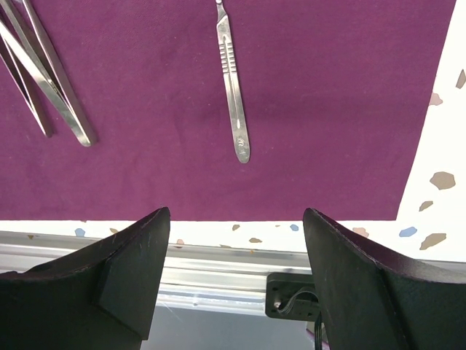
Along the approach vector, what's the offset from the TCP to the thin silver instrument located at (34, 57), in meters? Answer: 0.114 meters from the fingertips.
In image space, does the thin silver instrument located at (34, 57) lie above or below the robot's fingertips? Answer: The thin silver instrument located at (34, 57) appears above the robot's fingertips in the picture.
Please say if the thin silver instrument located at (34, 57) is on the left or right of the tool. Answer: Left for the thin silver instrument located at (34, 57).
